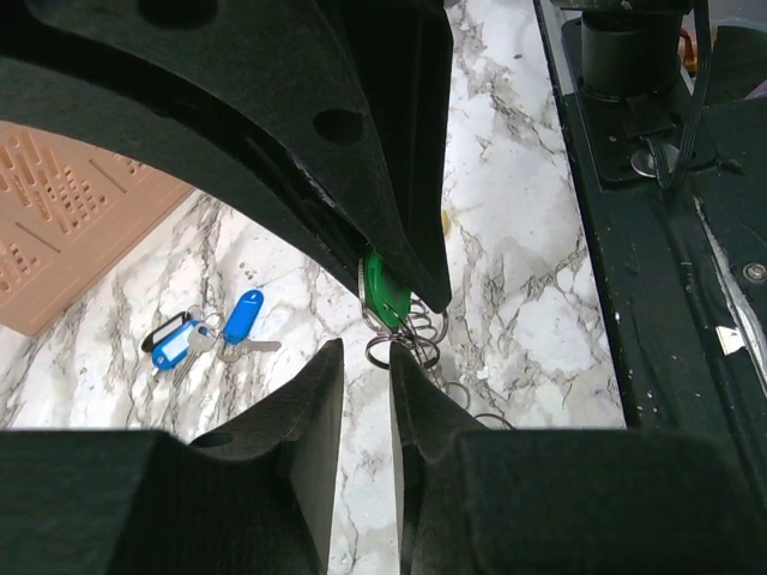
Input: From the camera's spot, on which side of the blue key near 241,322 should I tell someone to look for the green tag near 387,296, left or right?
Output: right
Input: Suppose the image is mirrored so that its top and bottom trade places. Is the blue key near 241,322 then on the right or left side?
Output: left
